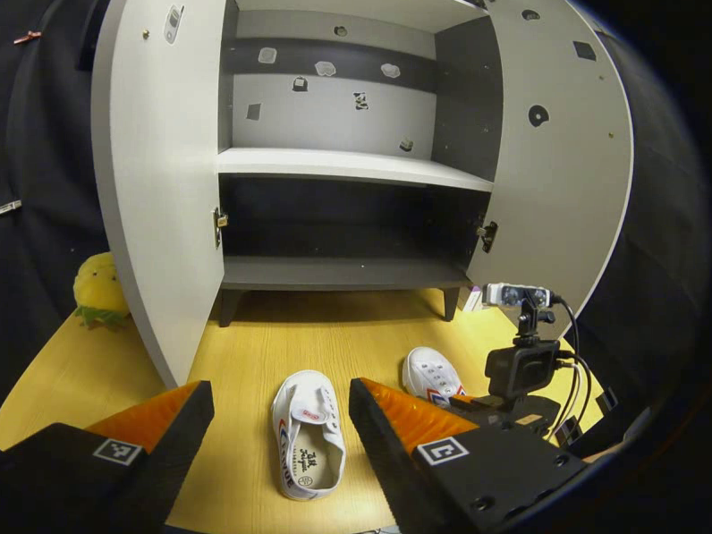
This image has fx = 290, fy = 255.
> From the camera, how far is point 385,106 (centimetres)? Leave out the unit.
57.2
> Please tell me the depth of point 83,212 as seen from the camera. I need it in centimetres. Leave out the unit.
51.4
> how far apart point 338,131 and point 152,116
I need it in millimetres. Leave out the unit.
519
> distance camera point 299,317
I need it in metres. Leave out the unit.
0.534
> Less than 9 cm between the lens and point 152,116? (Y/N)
N
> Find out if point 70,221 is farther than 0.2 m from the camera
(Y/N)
Y
